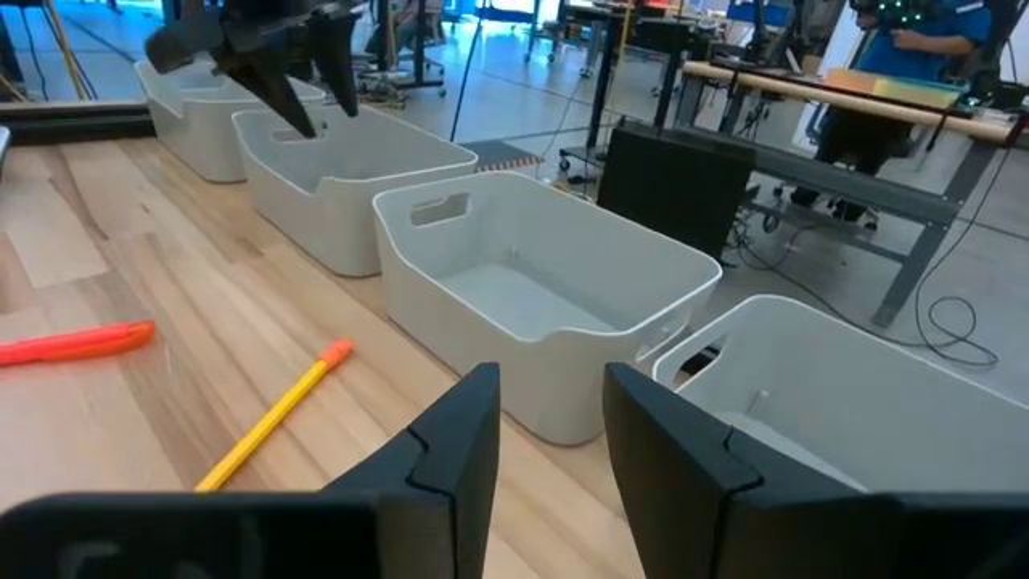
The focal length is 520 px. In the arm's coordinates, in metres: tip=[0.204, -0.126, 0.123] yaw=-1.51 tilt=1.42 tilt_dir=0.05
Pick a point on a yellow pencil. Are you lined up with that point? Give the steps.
Yellow pencil: pixel (333, 354)
Where the gripper would land if lowered straight down: below the picture
Gap right in the picture ≈ -0.103 m
Gap up in the picture ≈ 0.170 m
Picture right, in the arm's axes = (cos(yaw), sin(yaw)) = (cos(-1.51), sin(-1.51)) = (0.061, -0.998)
Picture up, in the arm's axes = (-sin(yaw), cos(yaw)) = (0.998, 0.061)
Move = gap right × picture right + gap up × picture up = -0.103 × (0.061, -0.998) + 0.170 × (0.998, 0.061) = (0.163, 0.113) m
Goal = tip + move = (0.204, -0.126) + (0.163, 0.113) = (0.367, -0.013) m
Length of the move = √(0.163² + 0.113²) = 0.198 m
Lined up (within 0.02 m)? 0.198 ≥ 0.02, so no
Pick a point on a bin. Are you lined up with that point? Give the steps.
Bin: pixel (537, 287)
Where the gripper would land if lowered straight down: below the picture
Gap right in the picture ≈ 0.026 m
Gap up in the picture ≈ 0.284 m
Picture right, in the arm's axes = (cos(yaw), sin(yaw)) = (cos(-1.51), sin(-1.51)) = (0.061, -0.998)
Picture up, in the arm's axes = (-sin(yaw), cos(yaw)) = (0.998, 0.061)
Move = gap right × picture right + gap up × picture up = 0.026 × (0.061, -0.998) + 0.284 × (0.998, 0.061) = (0.285, -0.009) m
Goal = tip + move = (0.204, -0.126) + (0.285, -0.009) = (0.489, -0.135) m
Length of the move = √(0.285² + (-0.009)²) = 0.285 m
Lined up (within 0.02 m)? 0.285 ≥ 0.02, so no
